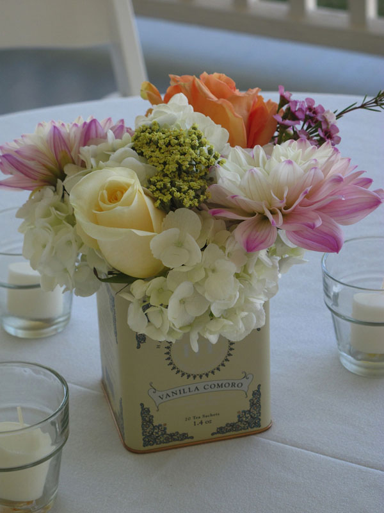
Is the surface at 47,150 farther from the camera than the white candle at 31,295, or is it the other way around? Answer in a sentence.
Looking at the surface at 47,150 and the white candle at 31,295, the one further back is the white candle at 31,295.
